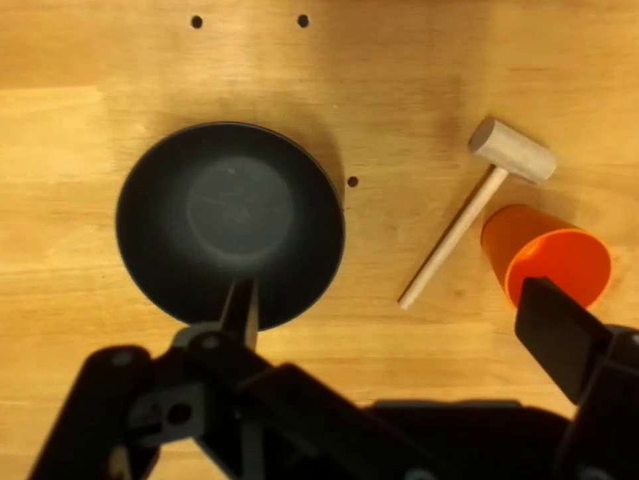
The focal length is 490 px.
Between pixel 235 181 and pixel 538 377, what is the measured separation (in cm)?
36.9

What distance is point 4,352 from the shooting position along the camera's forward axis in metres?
0.490

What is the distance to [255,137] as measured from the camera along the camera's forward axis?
37.7 centimetres

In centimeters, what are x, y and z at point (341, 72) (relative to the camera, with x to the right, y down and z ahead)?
(1.7, -13.5, 39.4)

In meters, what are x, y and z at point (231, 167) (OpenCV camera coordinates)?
(-0.075, -0.062, 0.414)

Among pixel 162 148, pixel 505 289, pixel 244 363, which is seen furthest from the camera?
pixel 505 289

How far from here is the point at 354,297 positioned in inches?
18.62

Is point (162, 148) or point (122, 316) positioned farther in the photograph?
point (122, 316)

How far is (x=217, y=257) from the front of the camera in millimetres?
442

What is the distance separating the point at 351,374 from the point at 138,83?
1.123 ft

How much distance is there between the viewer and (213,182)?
1.372 ft

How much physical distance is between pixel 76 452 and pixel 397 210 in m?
0.382

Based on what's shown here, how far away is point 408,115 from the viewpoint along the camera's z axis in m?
0.408

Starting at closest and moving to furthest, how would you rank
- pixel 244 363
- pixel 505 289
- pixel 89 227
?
pixel 244 363 → pixel 505 289 → pixel 89 227

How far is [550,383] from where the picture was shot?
51.9 cm

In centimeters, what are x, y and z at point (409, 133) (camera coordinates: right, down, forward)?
(7.5, -8.9, 41.3)

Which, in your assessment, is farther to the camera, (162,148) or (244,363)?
(162,148)

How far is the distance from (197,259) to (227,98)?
0.464 ft

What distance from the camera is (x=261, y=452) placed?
0.321ft

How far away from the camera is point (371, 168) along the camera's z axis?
0.424 m

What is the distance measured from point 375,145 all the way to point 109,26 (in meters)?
0.232

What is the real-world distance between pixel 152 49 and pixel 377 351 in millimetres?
345

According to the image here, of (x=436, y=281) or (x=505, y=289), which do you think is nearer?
(x=505, y=289)
